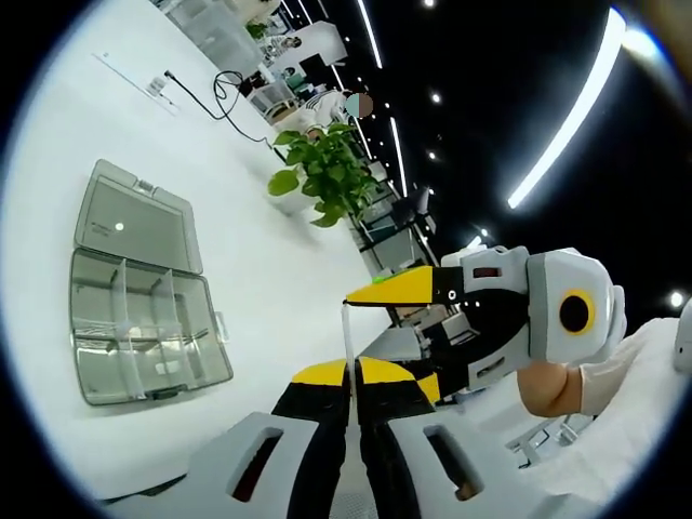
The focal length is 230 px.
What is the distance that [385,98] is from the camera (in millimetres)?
4477

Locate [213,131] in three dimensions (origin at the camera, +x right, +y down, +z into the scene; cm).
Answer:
(-35.7, -32.9, 44.4)

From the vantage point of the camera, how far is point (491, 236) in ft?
12.530

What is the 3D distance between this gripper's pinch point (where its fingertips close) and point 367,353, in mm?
1100

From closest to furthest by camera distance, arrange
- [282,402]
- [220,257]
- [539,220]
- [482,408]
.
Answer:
[282,402], [220,257], [482,408], [539,220]

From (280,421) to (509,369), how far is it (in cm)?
15.2

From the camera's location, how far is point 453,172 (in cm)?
400.6

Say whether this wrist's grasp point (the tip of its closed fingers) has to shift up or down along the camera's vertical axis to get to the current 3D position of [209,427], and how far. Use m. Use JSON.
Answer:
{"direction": "down", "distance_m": 0.120}

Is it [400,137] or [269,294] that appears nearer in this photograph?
[269,294]

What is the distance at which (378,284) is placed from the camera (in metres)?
0.119

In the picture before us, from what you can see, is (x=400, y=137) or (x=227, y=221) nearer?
(x=227, y=221)

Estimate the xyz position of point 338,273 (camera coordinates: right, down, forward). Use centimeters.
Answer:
(-5.2, 6.3, 97.6)

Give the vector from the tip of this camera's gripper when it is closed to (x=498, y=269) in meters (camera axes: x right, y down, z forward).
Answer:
(0.094, -0.051, 0.013)

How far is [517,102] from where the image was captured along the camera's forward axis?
1.729 meters

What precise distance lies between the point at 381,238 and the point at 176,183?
2.027 meters

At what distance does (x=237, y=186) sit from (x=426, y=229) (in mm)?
5773

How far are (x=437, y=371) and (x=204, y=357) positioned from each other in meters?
0.224

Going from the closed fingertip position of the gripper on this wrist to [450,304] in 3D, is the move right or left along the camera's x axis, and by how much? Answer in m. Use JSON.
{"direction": "right", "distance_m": 0.054}

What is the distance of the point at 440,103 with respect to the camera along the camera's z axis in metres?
3.112

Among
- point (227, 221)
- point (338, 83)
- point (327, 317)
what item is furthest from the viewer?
point (338, 83)

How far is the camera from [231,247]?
367mm

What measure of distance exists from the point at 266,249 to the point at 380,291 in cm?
42.1

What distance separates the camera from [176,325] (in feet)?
0.620

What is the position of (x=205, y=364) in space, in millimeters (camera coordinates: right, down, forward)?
(-150, 111, 182)

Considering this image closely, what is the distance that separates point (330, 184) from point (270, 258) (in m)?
0.276

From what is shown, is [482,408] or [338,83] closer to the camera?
[482,408]

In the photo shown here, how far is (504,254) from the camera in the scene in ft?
0.425
